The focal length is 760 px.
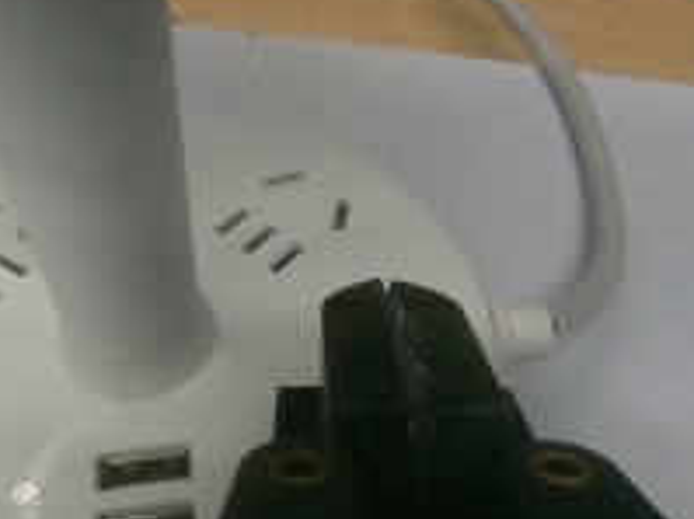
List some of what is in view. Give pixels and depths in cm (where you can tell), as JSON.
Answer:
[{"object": "thin pole", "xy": [61, 137], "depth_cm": 7.9}, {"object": "white cord", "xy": [584, 137]}]

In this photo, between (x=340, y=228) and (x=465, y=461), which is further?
(x=340, y=228)

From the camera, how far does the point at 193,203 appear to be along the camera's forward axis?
0.141m

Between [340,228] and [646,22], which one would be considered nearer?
[340,228]

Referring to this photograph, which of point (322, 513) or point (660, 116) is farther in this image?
point (660, 116)

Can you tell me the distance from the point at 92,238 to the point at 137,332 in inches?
0.79

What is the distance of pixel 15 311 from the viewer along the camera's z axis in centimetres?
12.1

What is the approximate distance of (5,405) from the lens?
0.361 ft

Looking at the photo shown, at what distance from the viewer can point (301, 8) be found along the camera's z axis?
0.914 ft

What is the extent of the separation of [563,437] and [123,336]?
8.9 cm

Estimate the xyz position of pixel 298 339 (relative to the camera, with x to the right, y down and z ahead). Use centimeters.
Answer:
(-0.8, 1.3, 12.3)

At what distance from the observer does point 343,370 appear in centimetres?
8.3

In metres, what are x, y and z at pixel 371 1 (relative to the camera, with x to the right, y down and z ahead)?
(0.008, -0.094, 0.285)

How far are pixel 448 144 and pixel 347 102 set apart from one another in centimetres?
3.1

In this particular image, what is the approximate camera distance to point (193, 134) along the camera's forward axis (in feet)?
0.510

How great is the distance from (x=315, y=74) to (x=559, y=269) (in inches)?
3.55

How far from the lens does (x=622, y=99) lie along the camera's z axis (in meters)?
0.220

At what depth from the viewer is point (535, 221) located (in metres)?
0.187
